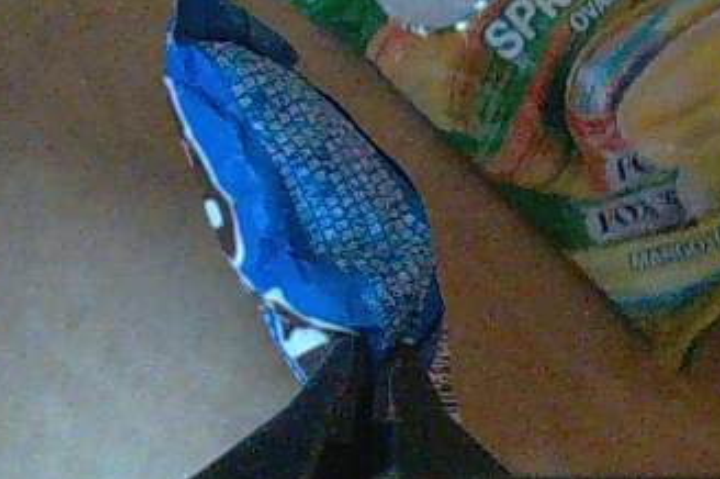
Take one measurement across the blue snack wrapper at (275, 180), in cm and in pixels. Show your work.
Physical size ≈ 3.2 cm
Edges: (210, 217), (361, 132)
Size in pixels = √((361 − 210)² + (217 − 132)²) = 173 px
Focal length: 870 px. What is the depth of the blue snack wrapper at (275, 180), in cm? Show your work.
Depth = focal length × physical size ÷ size in pixels = 870 × 3.2 ÷ 173 = 16.1 cm
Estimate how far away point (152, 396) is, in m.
0.16
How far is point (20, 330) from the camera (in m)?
0.15
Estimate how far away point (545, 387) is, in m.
0.23
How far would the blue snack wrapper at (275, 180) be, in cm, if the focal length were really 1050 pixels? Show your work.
Depth = focal length × physical size ÷ size in pixels = 1050 × 3.2 ÷ 173 = 19.4 cm
